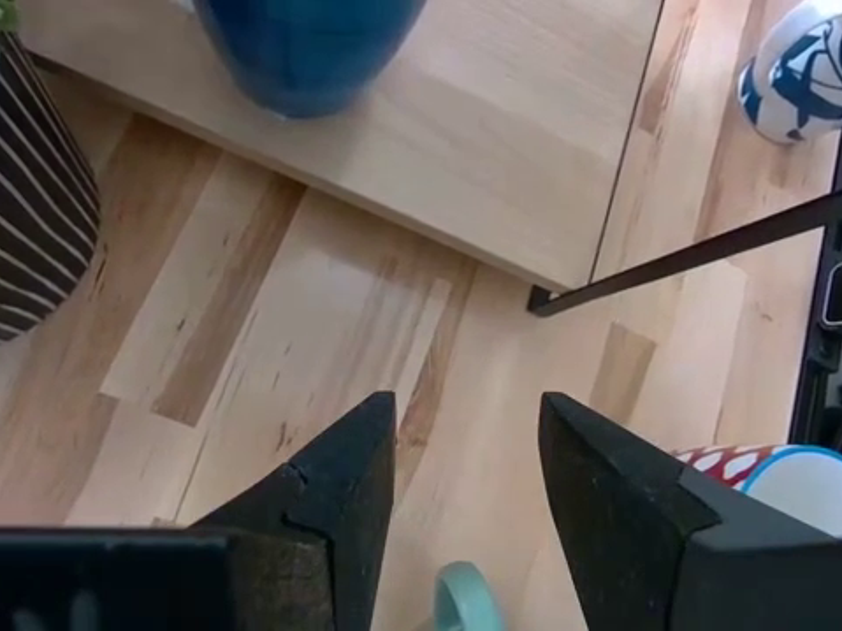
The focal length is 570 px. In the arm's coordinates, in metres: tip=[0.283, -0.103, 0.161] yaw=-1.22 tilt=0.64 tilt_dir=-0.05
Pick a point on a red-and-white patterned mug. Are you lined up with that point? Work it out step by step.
Red-and-white patterned mug: at (800, 478)
Spot straight below the gripper: (346, 441)
Offset right in the picture ≈ 0.161 m
Offset up in the picture ≈ -0.016 m
Picture right, in the arm's axes = (cos(yaw), sin(yaw)) = (cos(-1.22), sin(-1.22)) = (0.344, -0.939)
Picture up, in the arm's axes = (-sin(yaw), cos(yaw)) = (0.939, 0.344)
Move = offset right × picture right + offset up × picture up = 0.161 × (0.344, -0.939) + (-0.016) × (0.939, 0.344) = (0.040, -0.157) m
Target = tip + move = (0.283, -0.103) + (0.040, -0.157) = (0.323, -0.260) m
Length of the move = √(0.040² + (-0.157)²) = 0.162 m
Lined up (within 0.02 m)? 0.162 ≥ 0.02, so no
